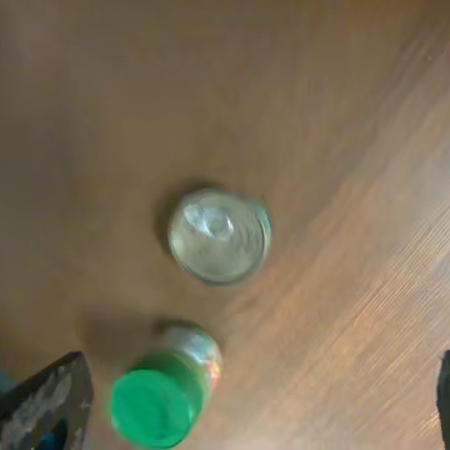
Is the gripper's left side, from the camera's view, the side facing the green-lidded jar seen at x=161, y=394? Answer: Yes
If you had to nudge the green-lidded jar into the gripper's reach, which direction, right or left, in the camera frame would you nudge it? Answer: Right
